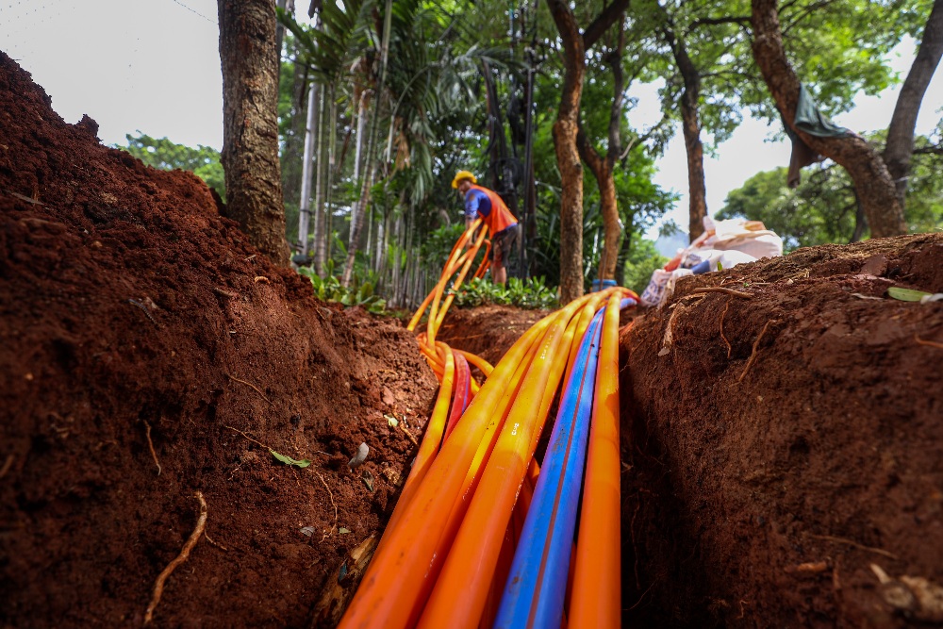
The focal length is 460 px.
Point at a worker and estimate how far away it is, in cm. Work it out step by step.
Location: (490, 219)
Edge pixels: (466, 171), (506, 281)
Apparent span = √((506 − 466)² + (281 − 171)²) = 117 px
Actual span ≈ 109.4 cm
Depth = focal length × actual span ÷ apparent span = 460 × 109.4 ÷ 117 = 430.1 cm
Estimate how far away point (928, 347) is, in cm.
111.7
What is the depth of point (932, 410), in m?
1.079
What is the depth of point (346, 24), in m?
3.254
